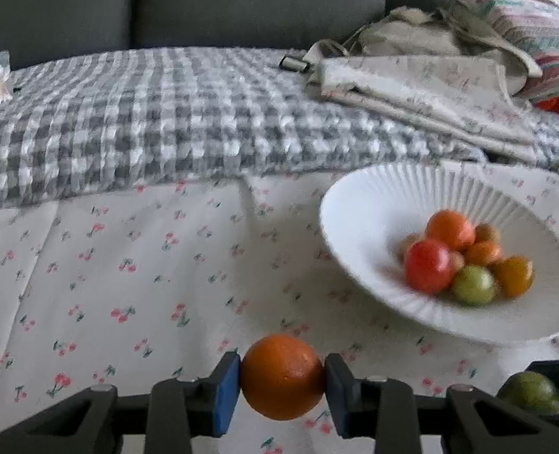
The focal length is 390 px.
Prompt: What is the Euclidean distance between the grey checked blanket at [120, 126] and the cherry-print tablecloth at [78, 284]? Say it as you would aloud.
Response: nineteen centimetres

Prompt: What is the Euclidean distance between the green fruit at [529, 391] and the orange fruit at [282, 376]? Say it as you would aloud.
Response: eleven centimetres

Prompt: What is the Euclidean distance between the spot at pixel [300, 367] and the spot at pixel [216, 280]? Say it as you would aloud.
Response: fifteen centimetres

Prompt: What is the Euclidean distance between the spot at pixel [173, 325] and the spot at pixel [182, 137]? Say it as you would aloud.
Response: twenty-one centimetres

